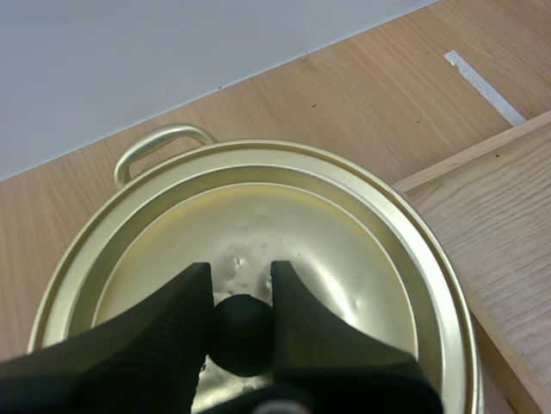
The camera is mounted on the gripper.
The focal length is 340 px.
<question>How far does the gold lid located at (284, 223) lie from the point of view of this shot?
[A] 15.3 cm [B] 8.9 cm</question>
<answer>[A]</answer>
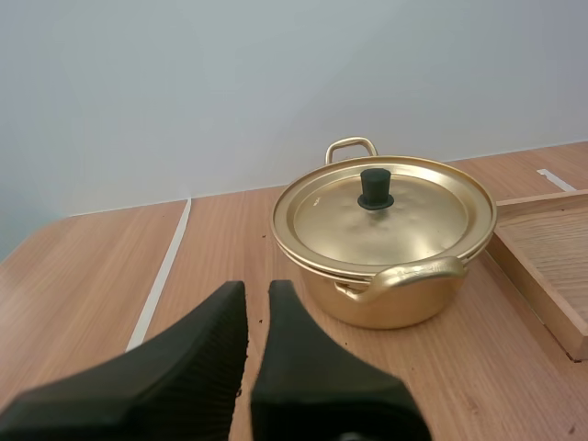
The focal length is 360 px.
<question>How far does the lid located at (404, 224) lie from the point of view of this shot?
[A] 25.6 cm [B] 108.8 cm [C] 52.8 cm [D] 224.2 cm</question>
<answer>[A]</answer>
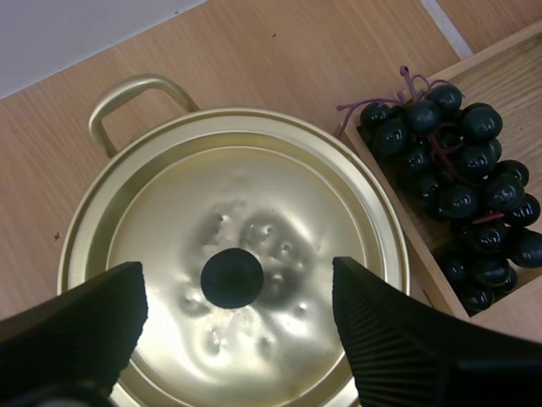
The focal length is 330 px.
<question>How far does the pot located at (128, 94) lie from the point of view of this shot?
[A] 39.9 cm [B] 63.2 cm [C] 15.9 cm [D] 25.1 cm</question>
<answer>[C]</answer>
